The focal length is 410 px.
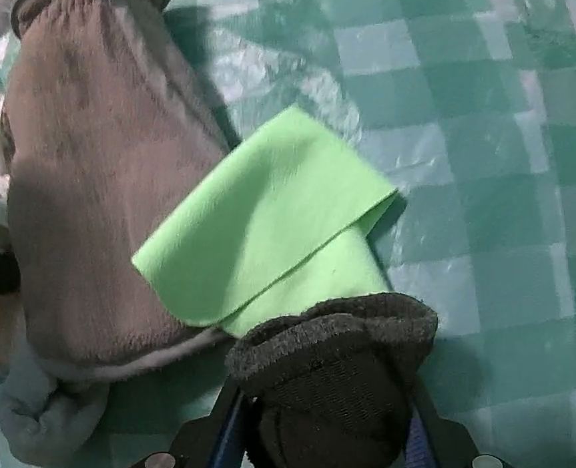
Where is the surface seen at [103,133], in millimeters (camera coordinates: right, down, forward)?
(-76, -43, 156)

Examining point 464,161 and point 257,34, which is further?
point 257,34

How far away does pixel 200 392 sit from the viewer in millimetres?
162

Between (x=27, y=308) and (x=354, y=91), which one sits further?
(x=354, y=91)

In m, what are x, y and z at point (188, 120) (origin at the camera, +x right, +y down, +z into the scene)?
(-0.039, -0.045, 0.156)

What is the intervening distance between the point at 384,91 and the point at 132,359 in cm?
14.9

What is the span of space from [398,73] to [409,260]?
84 millimetres

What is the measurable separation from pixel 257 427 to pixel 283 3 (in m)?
0.196

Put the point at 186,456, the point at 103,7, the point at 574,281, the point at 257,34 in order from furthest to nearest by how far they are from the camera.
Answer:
1. the point at 257,34
2. the point at 103,7
3. the point at 574,281
4. the point at 186,456

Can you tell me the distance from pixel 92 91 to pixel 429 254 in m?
0.155

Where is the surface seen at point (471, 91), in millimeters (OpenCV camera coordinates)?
(78, -64, 160)

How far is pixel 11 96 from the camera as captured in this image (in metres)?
0.151

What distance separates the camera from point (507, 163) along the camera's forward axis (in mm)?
150

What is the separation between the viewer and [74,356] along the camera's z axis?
0.442ft

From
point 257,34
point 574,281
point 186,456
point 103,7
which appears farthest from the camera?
point 257,34

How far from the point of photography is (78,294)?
13.6 cm

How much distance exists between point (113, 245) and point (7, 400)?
3.10 inches

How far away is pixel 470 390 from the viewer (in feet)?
0.447

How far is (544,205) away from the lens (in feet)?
0.470

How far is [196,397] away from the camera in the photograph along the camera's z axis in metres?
0.162

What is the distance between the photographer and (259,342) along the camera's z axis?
10.6cm

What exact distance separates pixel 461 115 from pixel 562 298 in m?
0.086

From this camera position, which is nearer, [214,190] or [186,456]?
[186,456]
